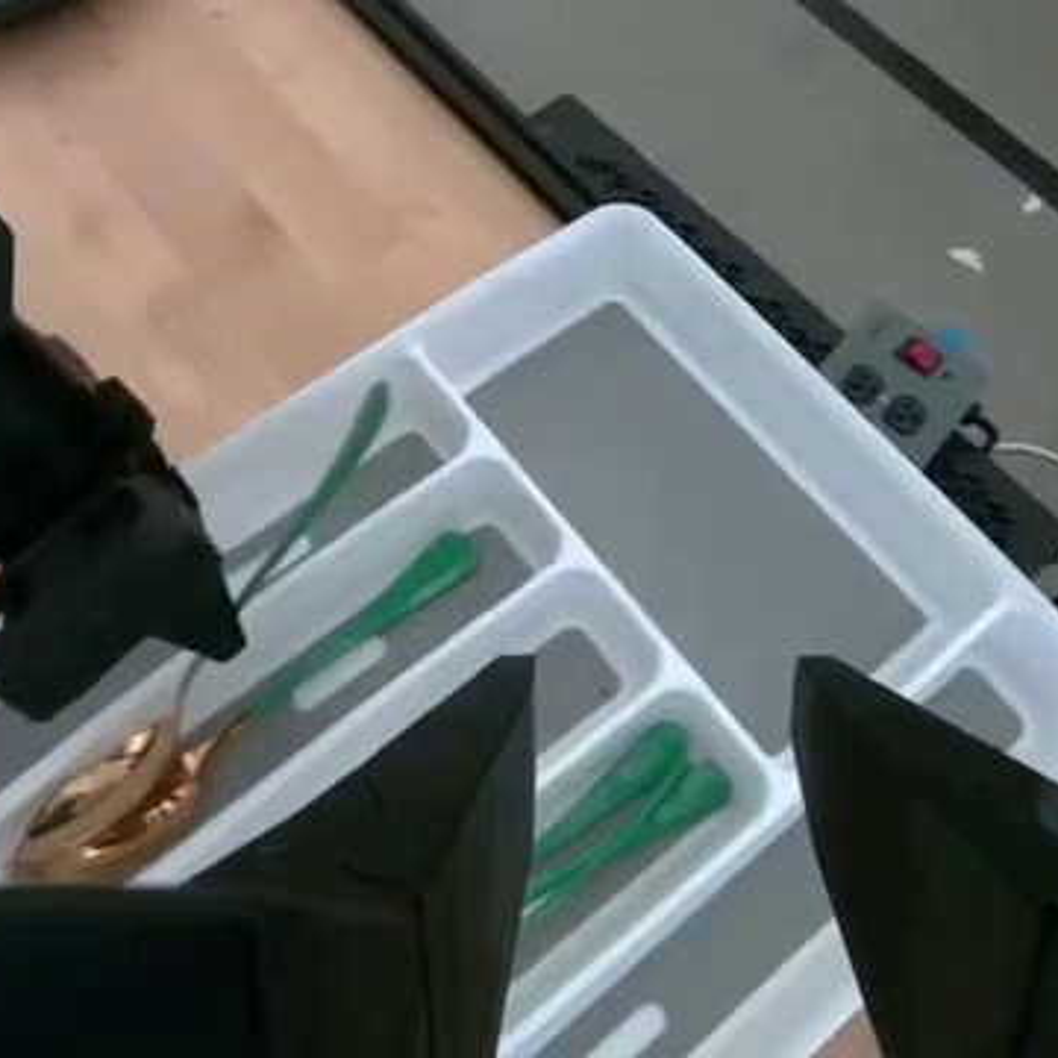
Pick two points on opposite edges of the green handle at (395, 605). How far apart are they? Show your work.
Real size: about 10.8 cm
Opposite edges: (267, 713), (473, 541)
Apparent size = sqrt((473 - 267)^2 + (713 - 541)^2) = 268 px
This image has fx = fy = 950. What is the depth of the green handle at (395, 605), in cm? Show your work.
Distance from the camera = focal length * real size / apparent size = 950 * 10.8 / 268 = 38.3 cm
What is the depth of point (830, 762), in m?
0.09
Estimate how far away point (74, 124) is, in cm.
49.9
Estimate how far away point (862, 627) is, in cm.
39.8
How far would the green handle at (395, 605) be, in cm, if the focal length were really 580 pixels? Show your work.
Distance from the camera = focal length * real size / apparent size = 580 * 10.8 / 268 = 23.4 cm
